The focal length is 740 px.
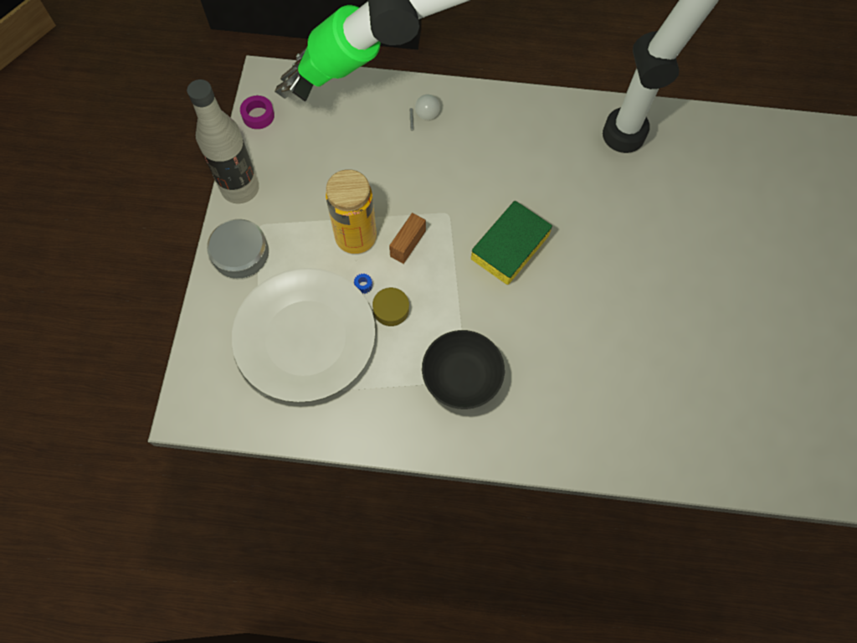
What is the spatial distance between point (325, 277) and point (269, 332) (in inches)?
4.43

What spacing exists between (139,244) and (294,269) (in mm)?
1254

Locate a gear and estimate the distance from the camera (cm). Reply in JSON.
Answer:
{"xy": [363, 279], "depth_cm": 109.1}

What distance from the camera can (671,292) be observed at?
1.100 m

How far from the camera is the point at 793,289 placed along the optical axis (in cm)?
110.5

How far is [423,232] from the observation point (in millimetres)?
1118

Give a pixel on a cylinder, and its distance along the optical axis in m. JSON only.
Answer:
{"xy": [391, 306], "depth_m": 1.063}

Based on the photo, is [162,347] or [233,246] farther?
[162,347]

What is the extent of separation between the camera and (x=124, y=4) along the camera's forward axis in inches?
97.33

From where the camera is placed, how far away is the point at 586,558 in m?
1.844

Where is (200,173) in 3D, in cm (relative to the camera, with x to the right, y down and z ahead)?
(-68.5, -44.4, 223.6)

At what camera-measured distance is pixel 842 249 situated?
113.0 centimetres

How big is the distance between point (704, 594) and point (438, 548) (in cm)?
65.7

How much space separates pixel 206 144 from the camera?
101.1cm

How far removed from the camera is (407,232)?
3.570ft

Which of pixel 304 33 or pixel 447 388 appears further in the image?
pixel 304 33

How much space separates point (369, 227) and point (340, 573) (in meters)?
1.080

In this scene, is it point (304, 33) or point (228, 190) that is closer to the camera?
point (228, 190)

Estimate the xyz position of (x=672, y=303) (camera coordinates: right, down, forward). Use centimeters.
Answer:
(35.8, -2.6, 109.4)
